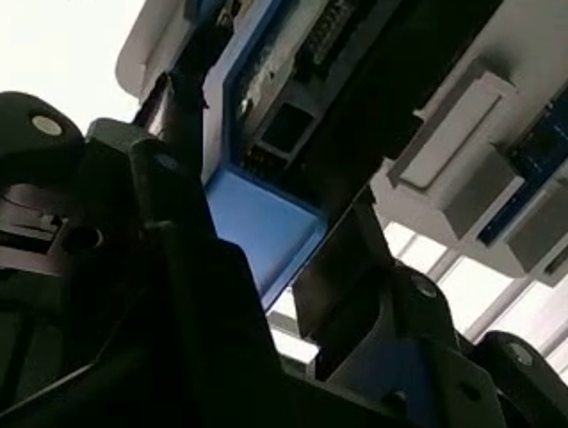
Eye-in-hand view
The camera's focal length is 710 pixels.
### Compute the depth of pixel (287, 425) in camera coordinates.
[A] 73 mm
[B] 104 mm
A

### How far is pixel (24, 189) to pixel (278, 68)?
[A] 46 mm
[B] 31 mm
A

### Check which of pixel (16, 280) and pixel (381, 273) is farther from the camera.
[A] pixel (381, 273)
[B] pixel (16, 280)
A

